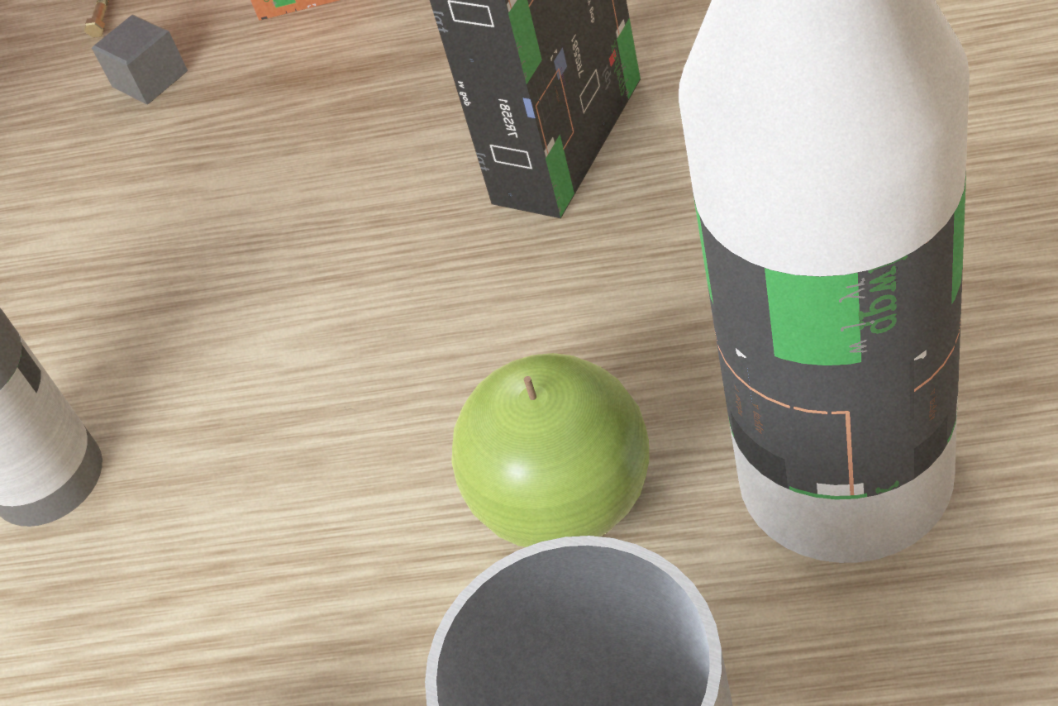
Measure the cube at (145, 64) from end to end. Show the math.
Actual size: about 3.8 cm
Opposite edges: (115, 28), (165, 89)
Apparent size = sqrt((165 - 115)^2 + (89 - 28)^2) = 79 px
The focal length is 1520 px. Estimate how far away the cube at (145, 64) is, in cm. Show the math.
Distance = focal length * actual size / apparent size = 1520 * 3.8 / 79 = 73.1 cm
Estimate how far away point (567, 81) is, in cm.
62.8
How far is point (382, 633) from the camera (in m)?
0.543
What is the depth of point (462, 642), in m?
0.416
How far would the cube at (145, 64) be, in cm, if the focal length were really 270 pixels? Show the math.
Distance = focal length * actual size / apparent size = 270 * 3.8 / 79 = 13.0 cm
